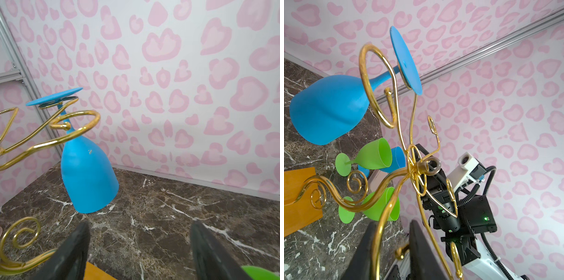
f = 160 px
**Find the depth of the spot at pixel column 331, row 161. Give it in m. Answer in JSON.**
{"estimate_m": 0.440}

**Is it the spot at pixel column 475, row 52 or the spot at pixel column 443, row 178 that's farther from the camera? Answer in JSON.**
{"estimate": "spot at pixel column 475, row 52"}

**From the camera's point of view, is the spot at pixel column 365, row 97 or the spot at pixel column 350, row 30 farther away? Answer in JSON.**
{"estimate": "spot at pixel column 350, row 30"}

